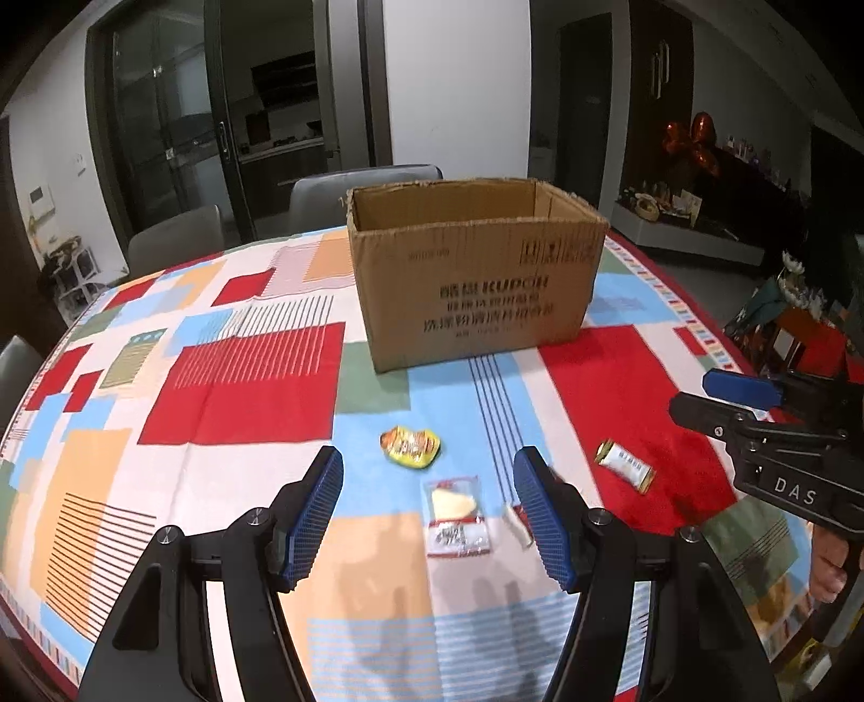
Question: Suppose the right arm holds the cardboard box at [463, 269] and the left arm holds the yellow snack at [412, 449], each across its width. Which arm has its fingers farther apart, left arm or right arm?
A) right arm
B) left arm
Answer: A) right arm

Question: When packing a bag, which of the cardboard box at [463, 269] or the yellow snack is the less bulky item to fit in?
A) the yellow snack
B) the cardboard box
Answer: A) the yellow snack

